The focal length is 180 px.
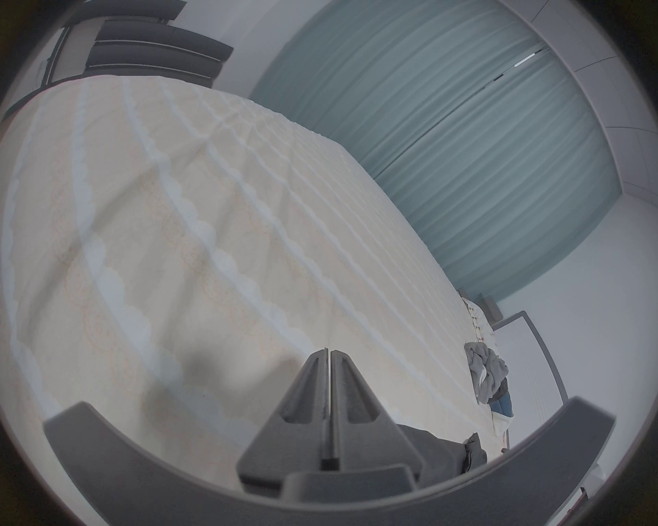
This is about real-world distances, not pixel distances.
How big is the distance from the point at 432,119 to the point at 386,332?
5.425 feet

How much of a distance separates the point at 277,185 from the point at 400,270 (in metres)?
0.322

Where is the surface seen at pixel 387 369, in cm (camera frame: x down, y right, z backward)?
(12.5, 7.0, -18.5)

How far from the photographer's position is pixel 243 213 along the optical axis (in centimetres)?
16.2

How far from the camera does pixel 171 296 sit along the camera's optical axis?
85mm

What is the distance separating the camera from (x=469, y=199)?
1186 mm

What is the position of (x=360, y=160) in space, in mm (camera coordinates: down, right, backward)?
(-881, 271, -1371)

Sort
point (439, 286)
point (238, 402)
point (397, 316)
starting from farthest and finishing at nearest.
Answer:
point (439, 286) > point (397, 316) > point (238, 402)

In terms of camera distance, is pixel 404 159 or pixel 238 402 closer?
pixel 238 402

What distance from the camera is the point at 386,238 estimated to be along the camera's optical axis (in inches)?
18.33

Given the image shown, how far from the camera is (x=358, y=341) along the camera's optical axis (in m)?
0.178

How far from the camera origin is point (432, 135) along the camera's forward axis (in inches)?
42.74

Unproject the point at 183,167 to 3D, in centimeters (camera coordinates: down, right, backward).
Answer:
(-9.4, -14.2, -13.1)

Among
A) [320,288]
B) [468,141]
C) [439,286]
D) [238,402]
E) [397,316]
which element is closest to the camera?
[238,402]

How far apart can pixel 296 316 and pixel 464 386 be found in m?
0.515

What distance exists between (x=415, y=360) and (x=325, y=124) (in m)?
1.826

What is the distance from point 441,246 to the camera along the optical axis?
143.7 cm

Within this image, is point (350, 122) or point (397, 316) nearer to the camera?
point (397, 316)

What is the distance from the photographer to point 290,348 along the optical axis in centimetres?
12.5

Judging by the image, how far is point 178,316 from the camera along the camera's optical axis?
0.272 ft

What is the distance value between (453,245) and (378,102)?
4.591 feet

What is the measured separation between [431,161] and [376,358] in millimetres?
1556

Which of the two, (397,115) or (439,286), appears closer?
(439,286)
